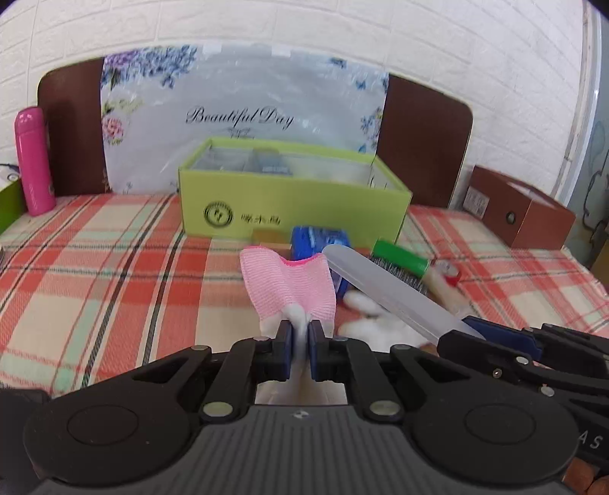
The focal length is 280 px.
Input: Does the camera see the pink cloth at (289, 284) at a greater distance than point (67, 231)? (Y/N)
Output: N
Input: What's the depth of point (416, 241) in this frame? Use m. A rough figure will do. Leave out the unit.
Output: 0.41
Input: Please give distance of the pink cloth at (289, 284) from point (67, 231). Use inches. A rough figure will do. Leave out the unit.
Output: 14
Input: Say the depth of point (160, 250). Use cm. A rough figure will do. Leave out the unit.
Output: 31
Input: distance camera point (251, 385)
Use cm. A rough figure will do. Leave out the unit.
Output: 8
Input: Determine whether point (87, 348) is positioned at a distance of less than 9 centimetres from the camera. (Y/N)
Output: N
